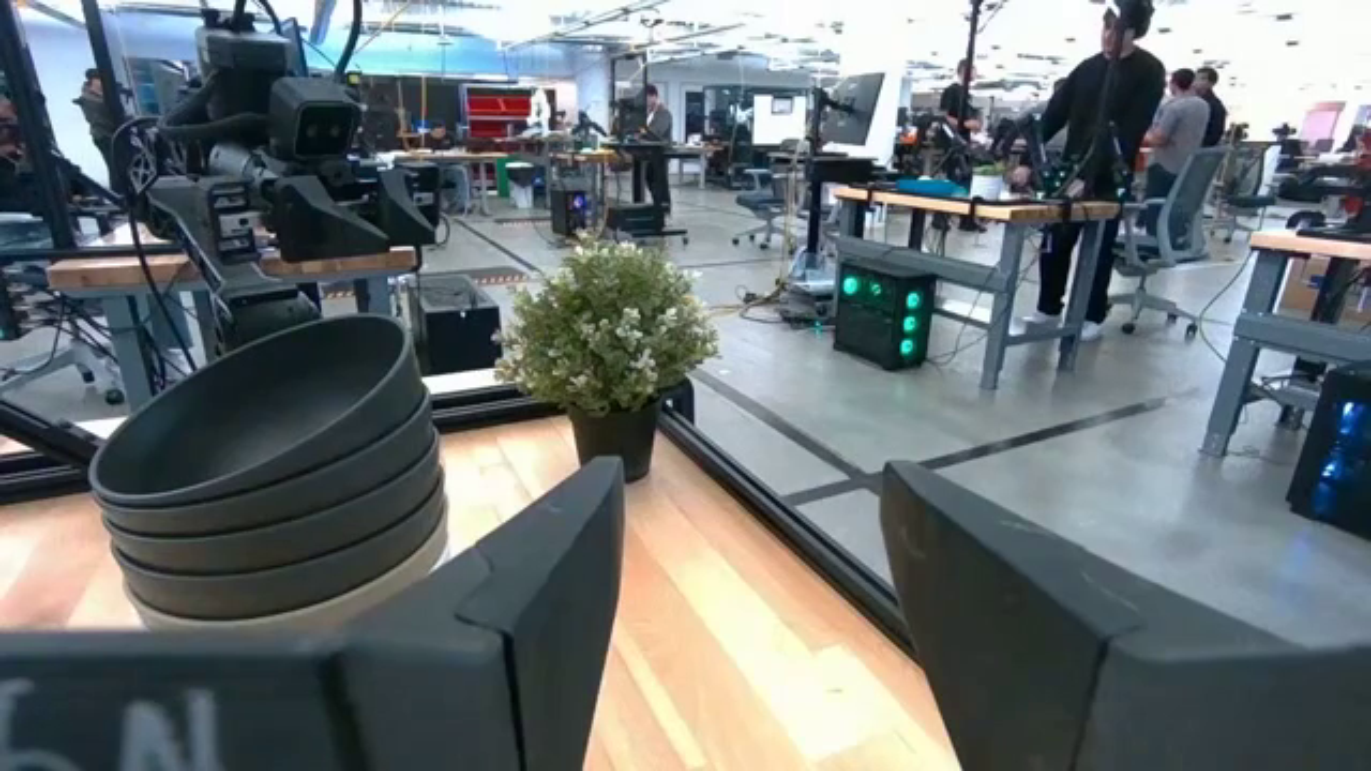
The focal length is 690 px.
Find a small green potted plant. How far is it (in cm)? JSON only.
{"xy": [607, 339], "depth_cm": 55.4}
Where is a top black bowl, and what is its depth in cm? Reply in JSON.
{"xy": [307, 395], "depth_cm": 39.7}
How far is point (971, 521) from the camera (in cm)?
8.1
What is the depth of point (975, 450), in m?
2.877
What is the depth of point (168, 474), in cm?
34.9
